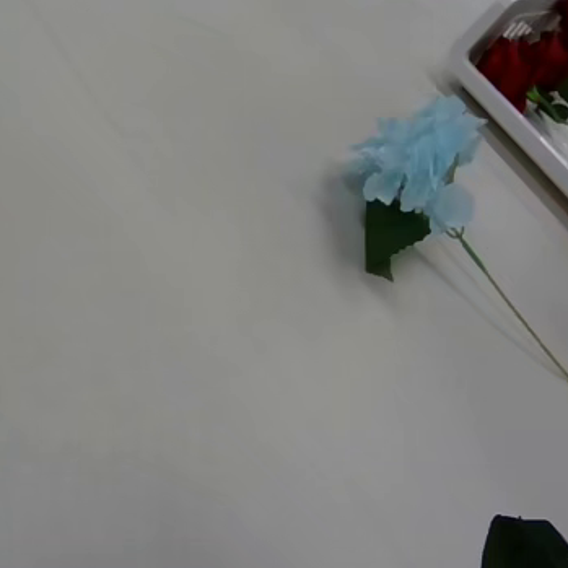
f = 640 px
> I'm curious how wide the deep red rose @ (511, 70) is. Answer in cm.
~7.0 cm.
> camera to the deep red rose @ (511, 70) distance pls
Answer in cm.
~74.8 cm.
